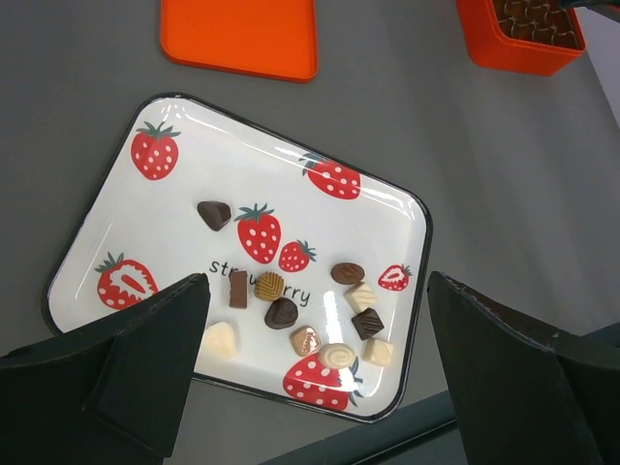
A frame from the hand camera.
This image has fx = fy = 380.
[INFO] distant one of the white strawberry-print tray at (387, 199), the orange box at (504, 44): orange box
[INFO] farther from lens, point (298, 165) or point (105, 353): point (298, 165)
[INFO] distance from camera to the lid at (240, 34) (cm): 45.4
[INFO] straight-line distance the lid at (240, 34) to point (377, 409) (cm): 45.3
